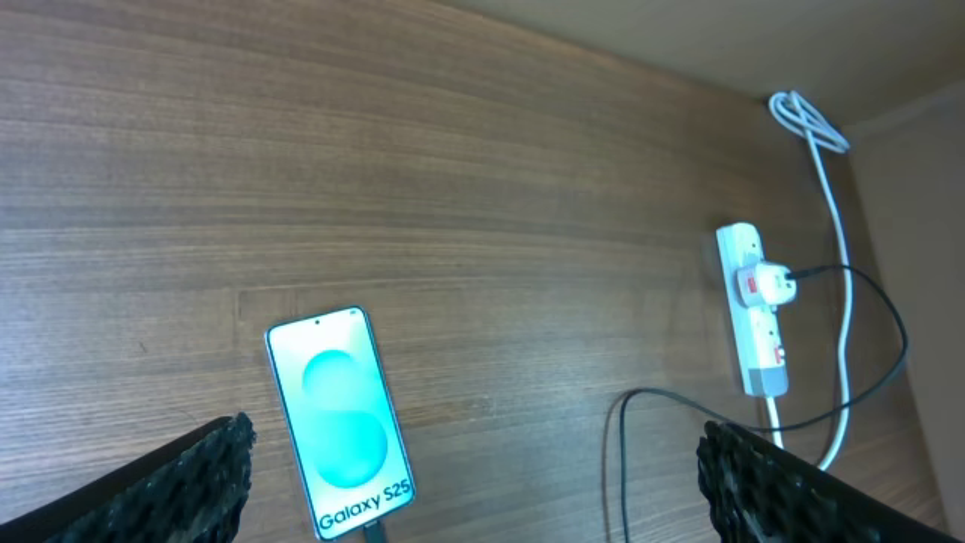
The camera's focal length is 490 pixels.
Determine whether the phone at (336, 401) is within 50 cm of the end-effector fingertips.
yes
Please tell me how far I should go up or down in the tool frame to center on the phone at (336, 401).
15.5 cm down
